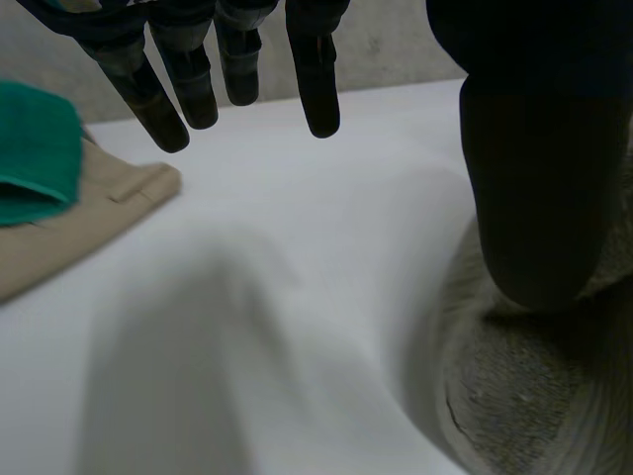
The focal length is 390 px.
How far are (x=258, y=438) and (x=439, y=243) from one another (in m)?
0.169

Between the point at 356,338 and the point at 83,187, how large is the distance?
260mm

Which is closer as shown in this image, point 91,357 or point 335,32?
point 91,357

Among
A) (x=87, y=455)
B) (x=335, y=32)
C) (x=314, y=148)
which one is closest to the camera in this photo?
(x=87, y=455)

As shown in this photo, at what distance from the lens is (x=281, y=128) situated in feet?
1.601

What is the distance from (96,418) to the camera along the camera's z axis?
15.8cm

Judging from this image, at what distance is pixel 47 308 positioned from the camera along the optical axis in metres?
0.209

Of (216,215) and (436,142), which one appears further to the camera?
(436,142)

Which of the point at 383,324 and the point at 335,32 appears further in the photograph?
the point at 335,32

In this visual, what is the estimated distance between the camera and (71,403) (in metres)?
0.163

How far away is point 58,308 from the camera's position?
20.9cm

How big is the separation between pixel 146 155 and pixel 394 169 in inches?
10.23

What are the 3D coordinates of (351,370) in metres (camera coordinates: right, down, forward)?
(0.016, 0.060, 0.178)

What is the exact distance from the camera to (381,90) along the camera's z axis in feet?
2.253

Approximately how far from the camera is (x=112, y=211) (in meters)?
0.276

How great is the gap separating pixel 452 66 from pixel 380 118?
34.8 cm

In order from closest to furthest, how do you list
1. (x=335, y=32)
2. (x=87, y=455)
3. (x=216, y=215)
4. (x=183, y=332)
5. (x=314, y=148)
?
1. (x=87, y=455)
2. (x=183, y=332)
3. (x=216, y=215)
4. (x=314, y=148)
5. (x=335, y=32)

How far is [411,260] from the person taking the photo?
9.64 inches

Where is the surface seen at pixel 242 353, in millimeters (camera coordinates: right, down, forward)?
(-35, 54, 184)

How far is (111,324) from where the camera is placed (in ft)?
0.654

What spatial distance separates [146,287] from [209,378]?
7.8cm

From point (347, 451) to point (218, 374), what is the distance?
6.6 centimetres

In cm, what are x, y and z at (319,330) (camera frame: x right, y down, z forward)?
(0.1, 4.5, 19.7)
